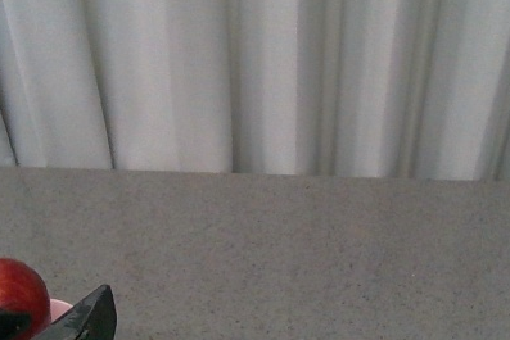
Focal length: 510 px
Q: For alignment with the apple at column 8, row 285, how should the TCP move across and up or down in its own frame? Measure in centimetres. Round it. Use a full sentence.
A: The alignment correction needed for the apple at column 8, row 285 in gripper coordinates is 21 centimetres to the left and 19 centimetres down.
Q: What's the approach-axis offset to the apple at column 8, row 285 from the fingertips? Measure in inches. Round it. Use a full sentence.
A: For the fingertips to be even with the apple at column 8, row 285, the arm must advance 8 inches.
